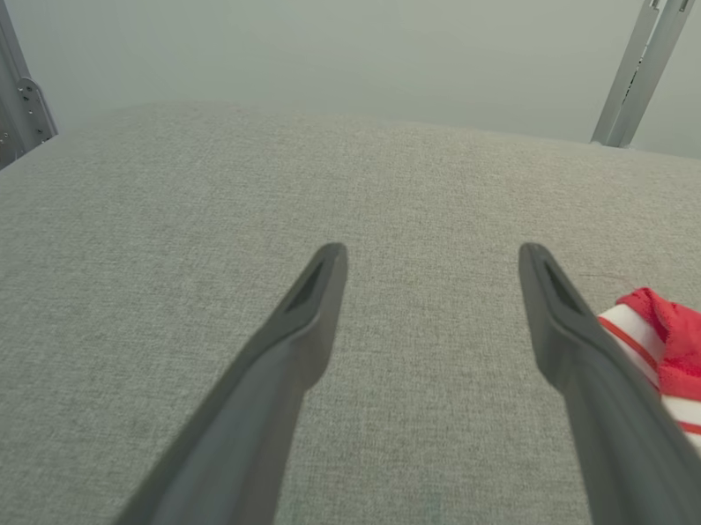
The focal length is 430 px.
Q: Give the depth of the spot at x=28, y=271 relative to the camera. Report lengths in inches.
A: 9.9 in
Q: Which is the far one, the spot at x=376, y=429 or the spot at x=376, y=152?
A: The spot at x=376, y=152
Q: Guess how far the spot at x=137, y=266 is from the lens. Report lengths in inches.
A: 9.9 in
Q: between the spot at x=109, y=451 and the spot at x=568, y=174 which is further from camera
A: The spot at x=568, y=174
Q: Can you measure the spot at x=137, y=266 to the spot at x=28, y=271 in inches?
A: 2.2 in
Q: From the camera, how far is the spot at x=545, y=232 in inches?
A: 10.6 in
